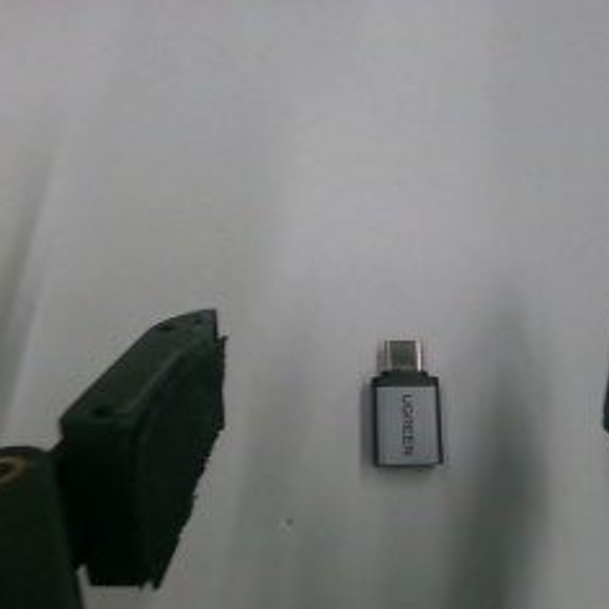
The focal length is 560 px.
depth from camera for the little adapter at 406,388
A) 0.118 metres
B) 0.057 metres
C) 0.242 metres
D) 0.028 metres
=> A
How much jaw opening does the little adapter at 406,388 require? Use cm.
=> 1.4 centimetres
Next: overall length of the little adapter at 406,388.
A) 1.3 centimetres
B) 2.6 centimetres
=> B
